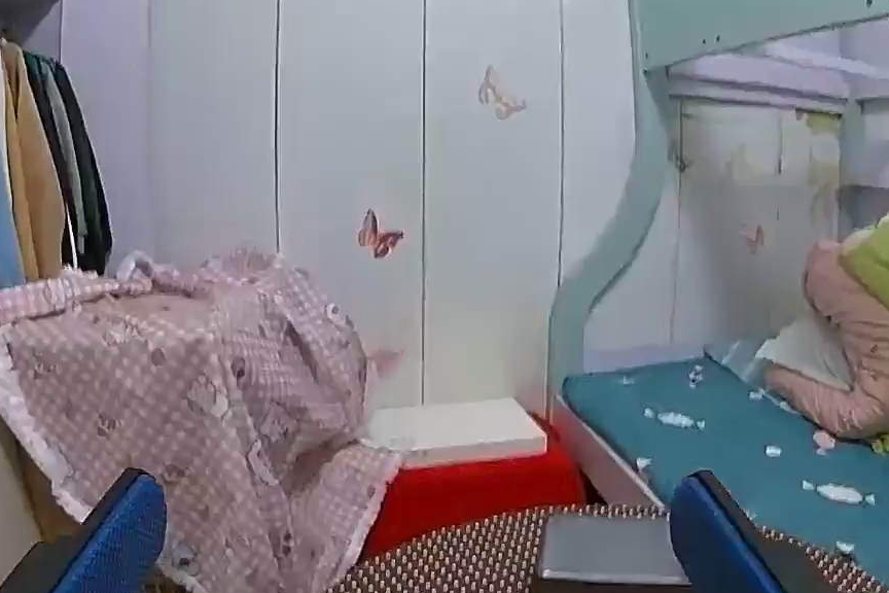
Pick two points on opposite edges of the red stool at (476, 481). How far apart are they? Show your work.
Physical size ≈ 48.6 cm
Endpoints: (382, 505), (571, 458)
Apparent size = sqrt((571 - 382)^2 + (505 - 458)^2) = 195 px
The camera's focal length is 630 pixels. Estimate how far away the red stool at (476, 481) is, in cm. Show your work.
Distance from the camera = focal length * physical size / apparent size = 630 * 48.6 / 195 = 157.0 cm
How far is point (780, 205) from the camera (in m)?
1.852
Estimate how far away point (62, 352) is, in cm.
92.5
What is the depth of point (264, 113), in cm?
160.0
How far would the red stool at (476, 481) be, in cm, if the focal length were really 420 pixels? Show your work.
Distance from the camera = focal length * physical size / apparent size = 420 * 48.6 / 195 = 104.7 cm
